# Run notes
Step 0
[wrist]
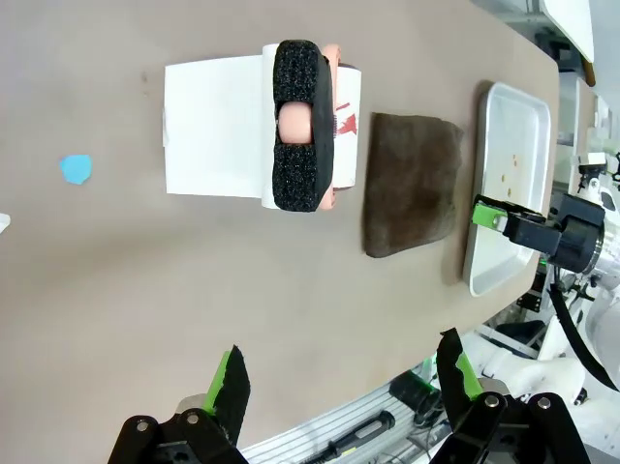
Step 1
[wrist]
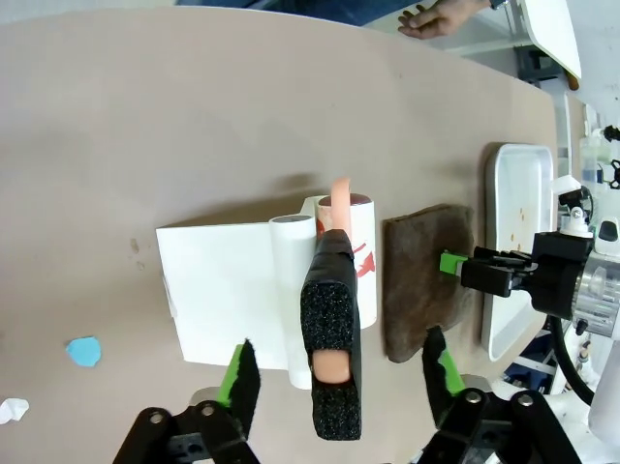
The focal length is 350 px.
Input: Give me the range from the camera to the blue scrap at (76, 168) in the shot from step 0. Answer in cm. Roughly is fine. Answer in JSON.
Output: {"result_cm": 22}
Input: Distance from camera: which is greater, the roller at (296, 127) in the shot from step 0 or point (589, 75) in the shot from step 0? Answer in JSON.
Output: {"result": "point (589, 75) in the shot from step 0"}
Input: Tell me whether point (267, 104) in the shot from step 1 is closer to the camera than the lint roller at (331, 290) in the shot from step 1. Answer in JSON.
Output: {"result": false}
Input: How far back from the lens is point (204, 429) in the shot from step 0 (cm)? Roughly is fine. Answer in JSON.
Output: {"result_cm": 9}
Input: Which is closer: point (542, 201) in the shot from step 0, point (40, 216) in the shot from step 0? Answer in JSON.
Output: {"result": "point (40, 216) in the shot from step 0"}
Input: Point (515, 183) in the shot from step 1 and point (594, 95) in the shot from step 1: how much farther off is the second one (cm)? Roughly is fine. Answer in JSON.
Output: {"result_cm": 168}
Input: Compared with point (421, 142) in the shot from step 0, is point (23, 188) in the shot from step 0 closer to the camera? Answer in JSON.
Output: {"result": true}
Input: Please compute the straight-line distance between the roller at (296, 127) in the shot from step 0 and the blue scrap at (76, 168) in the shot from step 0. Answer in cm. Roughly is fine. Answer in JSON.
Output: {"result_cm": 18}
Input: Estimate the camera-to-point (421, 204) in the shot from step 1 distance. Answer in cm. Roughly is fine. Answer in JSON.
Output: {"result_cm": 38}
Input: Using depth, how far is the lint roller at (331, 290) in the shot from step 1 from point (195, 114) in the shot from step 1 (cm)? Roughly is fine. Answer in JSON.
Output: {"result_cm": 17}
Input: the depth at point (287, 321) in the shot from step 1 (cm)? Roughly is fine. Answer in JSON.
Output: {"result_cm": 20}
